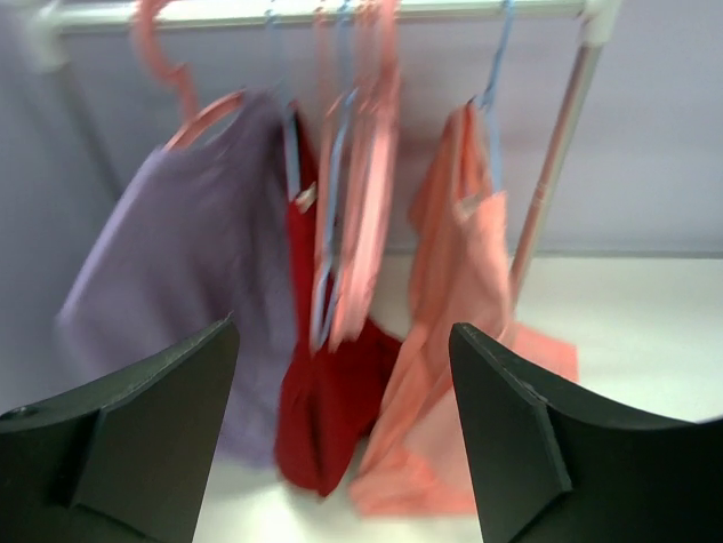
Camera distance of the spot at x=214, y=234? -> 18.0 inches
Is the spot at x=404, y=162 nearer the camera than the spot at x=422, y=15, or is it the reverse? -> the spot at x=422, y=15
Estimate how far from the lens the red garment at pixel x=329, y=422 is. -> 17.0 inches
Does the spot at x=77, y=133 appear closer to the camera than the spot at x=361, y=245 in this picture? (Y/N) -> N
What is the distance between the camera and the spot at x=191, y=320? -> 17.1 inches
